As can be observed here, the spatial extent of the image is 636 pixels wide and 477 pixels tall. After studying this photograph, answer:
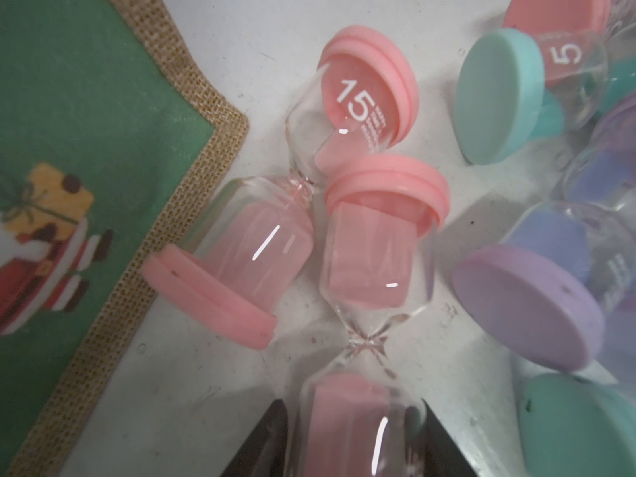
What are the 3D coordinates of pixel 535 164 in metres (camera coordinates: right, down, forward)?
(0.103, -0.033, 0.124)

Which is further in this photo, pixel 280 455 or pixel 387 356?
pixel 387 356

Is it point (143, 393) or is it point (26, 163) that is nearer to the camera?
point (26, 163)

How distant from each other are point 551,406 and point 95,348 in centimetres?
16.0

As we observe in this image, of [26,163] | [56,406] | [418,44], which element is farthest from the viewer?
[418,44]

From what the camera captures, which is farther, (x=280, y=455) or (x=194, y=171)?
(x=194, y=171)

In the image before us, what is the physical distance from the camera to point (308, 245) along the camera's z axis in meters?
0.098

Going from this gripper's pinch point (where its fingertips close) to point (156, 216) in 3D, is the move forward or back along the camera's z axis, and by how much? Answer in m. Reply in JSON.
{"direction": "forward", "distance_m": 0.022}

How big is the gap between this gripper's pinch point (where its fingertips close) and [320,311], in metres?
0.030

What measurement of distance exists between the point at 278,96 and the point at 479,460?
0.567 feet

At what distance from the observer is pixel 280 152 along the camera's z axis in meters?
0.133

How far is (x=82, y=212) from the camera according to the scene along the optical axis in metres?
0.088

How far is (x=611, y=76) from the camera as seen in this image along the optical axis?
105 mm

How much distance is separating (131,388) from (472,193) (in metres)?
0.164

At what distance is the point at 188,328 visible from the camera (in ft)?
0.368

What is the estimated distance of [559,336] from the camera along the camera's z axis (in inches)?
2.84

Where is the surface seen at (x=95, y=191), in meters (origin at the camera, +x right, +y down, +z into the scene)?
(-0.072, -0.014, 0.090)

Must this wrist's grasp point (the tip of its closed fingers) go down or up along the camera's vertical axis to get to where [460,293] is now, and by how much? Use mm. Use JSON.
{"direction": "up", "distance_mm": 34}

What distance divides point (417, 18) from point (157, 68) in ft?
0.470

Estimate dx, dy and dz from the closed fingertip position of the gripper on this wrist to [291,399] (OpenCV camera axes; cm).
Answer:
(-1.4, 0.3, 0.6)

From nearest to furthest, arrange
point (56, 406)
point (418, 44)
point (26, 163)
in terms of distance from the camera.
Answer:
point (26, 163)
point (56, 406)
point (418, 44)

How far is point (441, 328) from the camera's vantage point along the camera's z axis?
105 millimetres

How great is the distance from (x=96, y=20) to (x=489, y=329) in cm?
15.3

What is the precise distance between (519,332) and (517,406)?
0.033 m

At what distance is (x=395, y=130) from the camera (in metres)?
0.106

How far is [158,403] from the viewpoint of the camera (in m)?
0.103

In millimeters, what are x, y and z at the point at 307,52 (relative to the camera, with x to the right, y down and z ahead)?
(-5, -97, 153)
